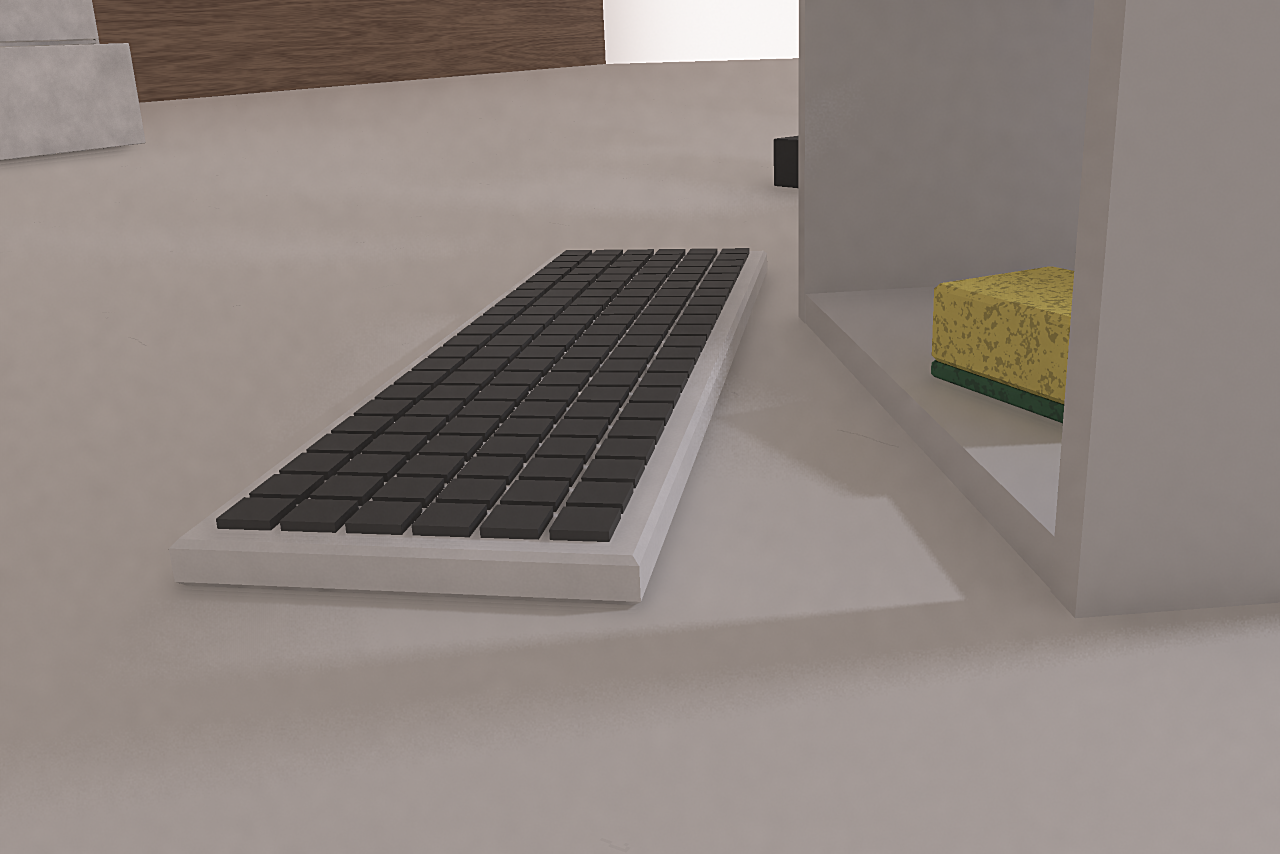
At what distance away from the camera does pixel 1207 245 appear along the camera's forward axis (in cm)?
26.0

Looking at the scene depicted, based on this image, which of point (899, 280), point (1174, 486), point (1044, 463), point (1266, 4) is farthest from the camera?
point (899, 280)

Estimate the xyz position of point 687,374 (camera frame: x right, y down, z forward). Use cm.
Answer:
(1.8, -2.0, 44.5)

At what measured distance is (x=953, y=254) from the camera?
57.8cm

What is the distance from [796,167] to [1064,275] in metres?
0.661

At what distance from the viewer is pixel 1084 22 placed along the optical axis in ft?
1.798

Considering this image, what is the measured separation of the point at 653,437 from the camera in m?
0.377

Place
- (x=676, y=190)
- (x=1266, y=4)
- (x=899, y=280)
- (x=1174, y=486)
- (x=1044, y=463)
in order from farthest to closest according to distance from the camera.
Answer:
1. (x=676, y=190)
2. (x=899, y=280)
3. (x=1044, y=463)
4. (x=1174, y=486)
5. (x=1266, y=4)

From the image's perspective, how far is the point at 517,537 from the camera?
311 mm

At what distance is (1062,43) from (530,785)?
0.460 m

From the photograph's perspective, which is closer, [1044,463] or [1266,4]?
[1266,4]

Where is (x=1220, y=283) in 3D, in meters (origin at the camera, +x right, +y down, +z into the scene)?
(0.129, -0.032, 0.263)

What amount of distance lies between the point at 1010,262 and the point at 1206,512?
32.1 cm

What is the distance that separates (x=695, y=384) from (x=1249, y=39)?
231 mm

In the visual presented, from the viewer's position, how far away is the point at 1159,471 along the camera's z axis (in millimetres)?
276

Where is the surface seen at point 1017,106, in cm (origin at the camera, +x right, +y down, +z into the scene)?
(17.9, -15.2, 55.8)

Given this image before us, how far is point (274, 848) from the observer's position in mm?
217

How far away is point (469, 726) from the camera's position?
0.829 feet

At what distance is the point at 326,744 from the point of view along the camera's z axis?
9.78 inches

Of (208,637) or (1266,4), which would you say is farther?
(208,637)

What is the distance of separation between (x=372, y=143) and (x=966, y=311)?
4.926 feet

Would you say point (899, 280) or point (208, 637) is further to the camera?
point (899, 280)

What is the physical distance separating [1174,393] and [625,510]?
0.466 feet
